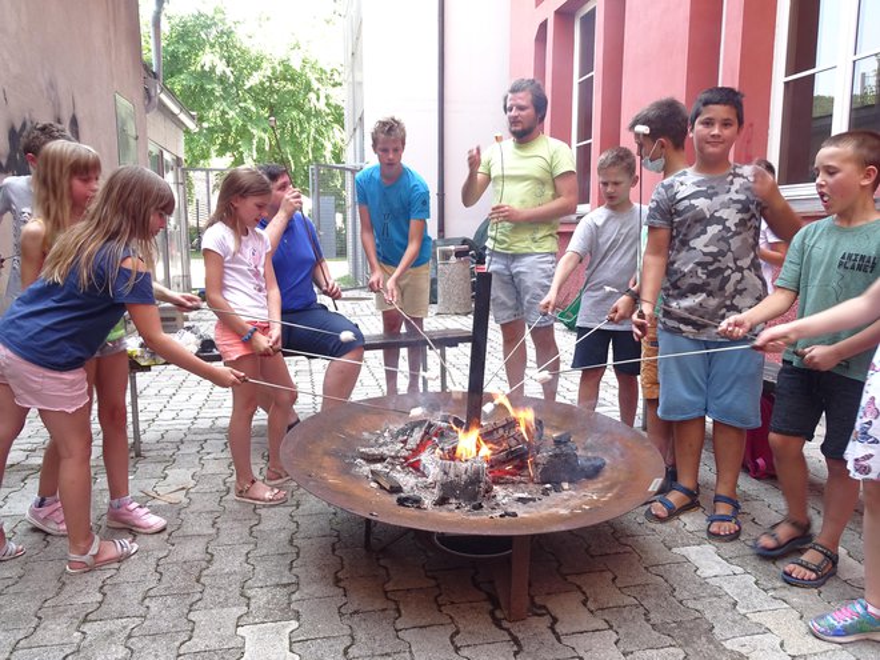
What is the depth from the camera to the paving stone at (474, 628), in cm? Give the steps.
Edge pixels: (451, 638), (510, 638)
True size across the view ≈ 22.3 cm
Apparent size = 510 − 451 = 59 px
Focal length ≈ 690 px
Depth = focal length × true size / apparent size = 690 × 22.3 / 59 = 260.8 cm
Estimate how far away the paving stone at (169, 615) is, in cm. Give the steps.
Edge pixels: (138, 627), (193, 627)
True size across the view ≈ 21.4 cm
Apparent size = 193 − 138 = 55 px
Depth = focal length × true size / apparent size = 690 × 21.4 / 55 = 268.5 cm
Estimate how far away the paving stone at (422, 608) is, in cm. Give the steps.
Edge pixels: (396, 622), (449, 622)
True size across the view ≈ 21.3 cm
Apparent size = 449 − 396 = 53 px
Depth = focal length × true size / apparent size = 690 × 21.3 / 53 = 277.3 cm
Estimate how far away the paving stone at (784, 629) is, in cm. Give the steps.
Edge pixels: (746, 614), (833, 648)
True size across the view ≈ 34.6 cm
Apparent size = √((833 − 746)² + (648 − 614)²) = 93 px
Depth = focal length × true size / apparent size = 690 × 34.6 / 93 = 256.7 cm
